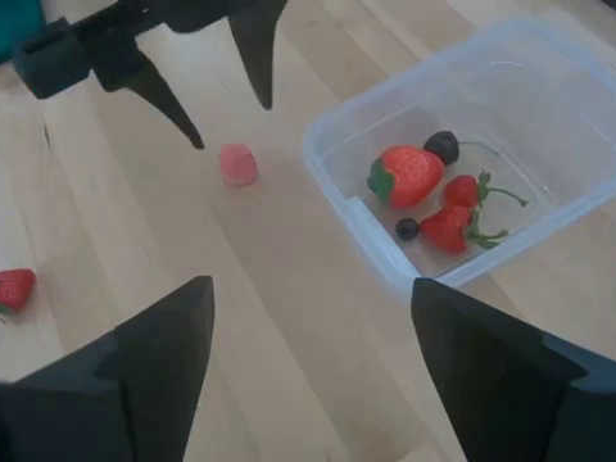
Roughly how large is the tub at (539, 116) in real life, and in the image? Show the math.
True size: about 17.2 cm
Edge pixels: (345, 227), (611, 74)
Size in pixels = sqrt((611 - 345)^2 + (227 - 74)^2) = 307 px
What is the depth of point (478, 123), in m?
0.330
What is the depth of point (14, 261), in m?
0.337
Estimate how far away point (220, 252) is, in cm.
31.6
